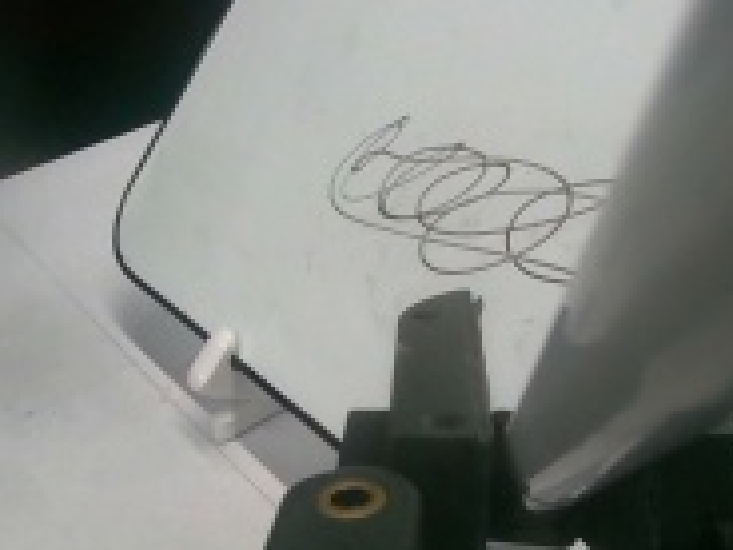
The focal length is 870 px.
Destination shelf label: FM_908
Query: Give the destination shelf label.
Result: FM_908
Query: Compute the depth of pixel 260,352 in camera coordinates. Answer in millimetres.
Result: 284 millimeters
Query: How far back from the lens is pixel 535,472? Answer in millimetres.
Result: 85 millimeters
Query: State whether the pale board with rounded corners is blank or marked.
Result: Marked
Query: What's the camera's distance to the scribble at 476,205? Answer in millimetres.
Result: 243 millimeters
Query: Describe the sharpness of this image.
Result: Soft and slightly blurry
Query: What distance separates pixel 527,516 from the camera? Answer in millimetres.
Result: 90 millimeters
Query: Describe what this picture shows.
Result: A pale board with a rounded, dark-edged corner has a looping dark scribble on it, with a small white clip-like piece at its edge and dark and grey gripper parts in the foreground.
